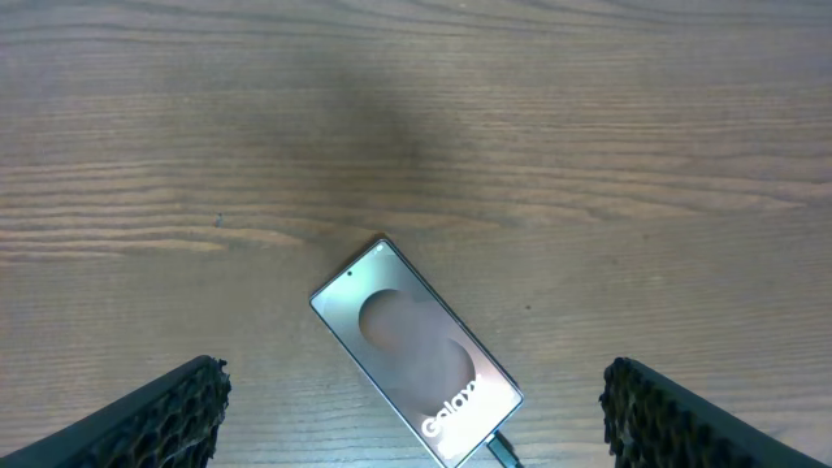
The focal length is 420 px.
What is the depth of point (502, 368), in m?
0.321
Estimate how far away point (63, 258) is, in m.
0.319
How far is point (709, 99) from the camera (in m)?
0.404
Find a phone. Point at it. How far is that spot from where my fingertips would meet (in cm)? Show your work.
Where the fingertips would meet: at (415, 383), depth ≈ 9.5 cm
Phone: at (437, 376), depth ≈ 31.3 cm
Ahead = object depth − fingertip depth = 31.3 − 9.5 = 21.8 cm
Right of the fingertips ≈ 1.4 cm
Down from the fingertips ≈ 7.2 cm
Distance = √(ahead² + right² + down²) = √(21.8² + 1.4² + 7.2²) = 23.0 cm
